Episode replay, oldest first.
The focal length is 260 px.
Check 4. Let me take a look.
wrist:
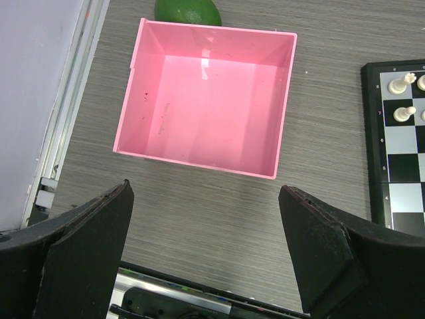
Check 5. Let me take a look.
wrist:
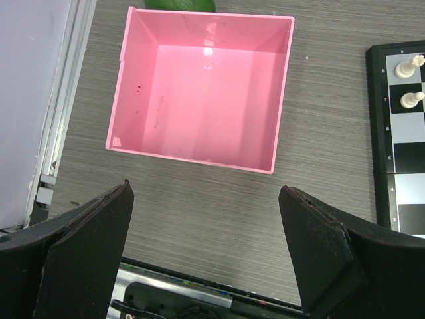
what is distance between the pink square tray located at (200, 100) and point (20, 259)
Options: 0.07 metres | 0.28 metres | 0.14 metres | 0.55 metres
0.28 metres
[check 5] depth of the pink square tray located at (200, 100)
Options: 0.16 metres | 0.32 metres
0.32 metres
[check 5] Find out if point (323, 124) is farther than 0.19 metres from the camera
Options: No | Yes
Yes
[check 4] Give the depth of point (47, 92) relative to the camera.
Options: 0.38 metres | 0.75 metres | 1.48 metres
0.38 metres
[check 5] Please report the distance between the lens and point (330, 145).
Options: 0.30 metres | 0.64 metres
0.30 metres
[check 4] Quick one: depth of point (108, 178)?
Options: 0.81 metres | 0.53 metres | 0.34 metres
0.34 metres
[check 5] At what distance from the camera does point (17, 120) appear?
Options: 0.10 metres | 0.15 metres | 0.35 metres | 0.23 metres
0.35 metres
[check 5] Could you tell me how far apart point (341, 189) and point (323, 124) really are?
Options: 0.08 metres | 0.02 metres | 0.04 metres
0.08 metres
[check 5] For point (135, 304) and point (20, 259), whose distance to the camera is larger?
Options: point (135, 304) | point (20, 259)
point (135, 304)
